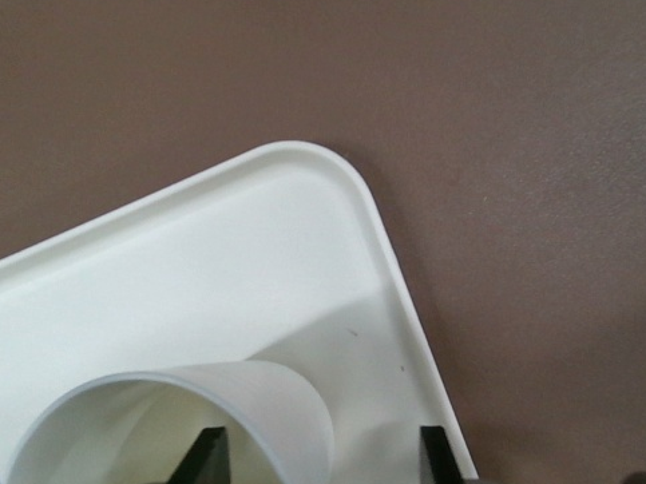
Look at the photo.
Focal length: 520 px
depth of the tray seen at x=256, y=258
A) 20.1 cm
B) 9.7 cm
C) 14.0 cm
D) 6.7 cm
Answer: A)
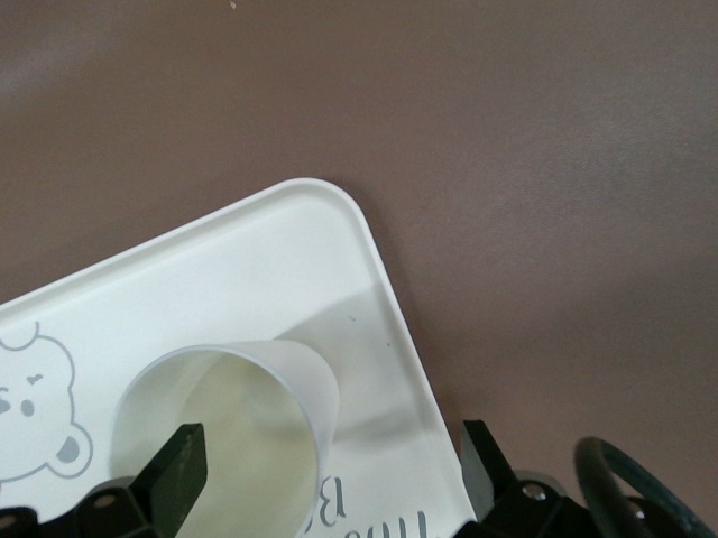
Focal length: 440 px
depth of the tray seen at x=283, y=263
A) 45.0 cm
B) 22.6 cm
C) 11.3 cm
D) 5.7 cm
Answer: B)
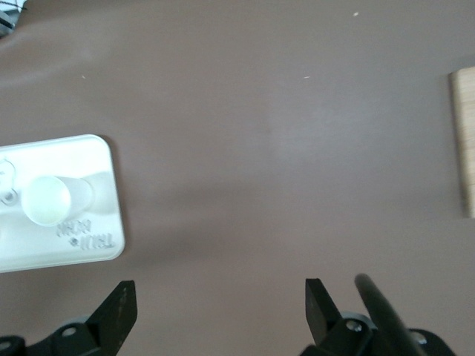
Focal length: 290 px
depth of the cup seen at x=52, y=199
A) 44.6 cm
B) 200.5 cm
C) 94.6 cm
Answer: A)
